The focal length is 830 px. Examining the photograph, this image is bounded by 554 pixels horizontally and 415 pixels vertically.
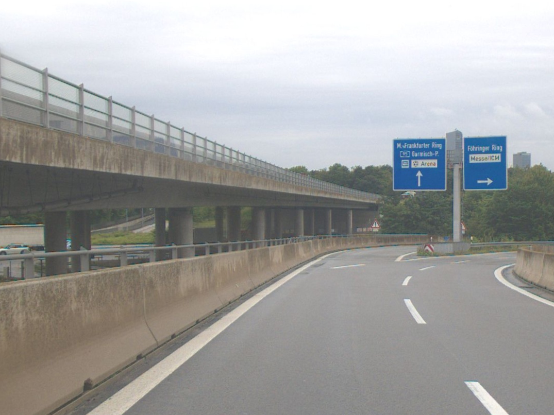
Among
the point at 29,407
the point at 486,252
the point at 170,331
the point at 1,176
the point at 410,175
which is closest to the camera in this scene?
the point at 29,407

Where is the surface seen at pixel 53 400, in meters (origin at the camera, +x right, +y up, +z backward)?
(-1.77, -1.47, -6.77)

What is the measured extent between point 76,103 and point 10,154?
4465 millimetres

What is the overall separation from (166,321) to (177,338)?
35 cm

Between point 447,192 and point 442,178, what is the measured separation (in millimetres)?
1219

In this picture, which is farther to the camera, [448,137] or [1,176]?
[448,137]

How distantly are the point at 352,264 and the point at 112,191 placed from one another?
47.5ft

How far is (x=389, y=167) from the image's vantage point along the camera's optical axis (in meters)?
72.1

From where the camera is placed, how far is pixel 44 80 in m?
16.9

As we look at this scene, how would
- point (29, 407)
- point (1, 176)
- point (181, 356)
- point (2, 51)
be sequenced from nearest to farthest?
point (29, 407) → point (181, 356) → point (2, 51) → point (1, 176)

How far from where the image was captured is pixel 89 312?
8361 mm

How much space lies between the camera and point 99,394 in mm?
7864

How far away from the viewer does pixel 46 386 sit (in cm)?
673

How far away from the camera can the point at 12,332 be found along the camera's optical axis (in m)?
6.36

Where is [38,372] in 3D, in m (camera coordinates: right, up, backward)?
(-1.89, -1.26, -6.79)

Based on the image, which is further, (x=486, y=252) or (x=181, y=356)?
(x=486, y=252)

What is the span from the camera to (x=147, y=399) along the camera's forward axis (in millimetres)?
7787

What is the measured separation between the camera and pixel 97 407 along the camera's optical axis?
748 cm

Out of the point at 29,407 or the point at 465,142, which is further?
the point at 465,142

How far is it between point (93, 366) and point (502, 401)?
152 inches

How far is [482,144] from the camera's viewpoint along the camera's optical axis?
69.1m

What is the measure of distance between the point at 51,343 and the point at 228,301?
10.1 m

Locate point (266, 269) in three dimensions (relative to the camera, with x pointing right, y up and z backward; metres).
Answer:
(-0.32, -1.88, -26.70)
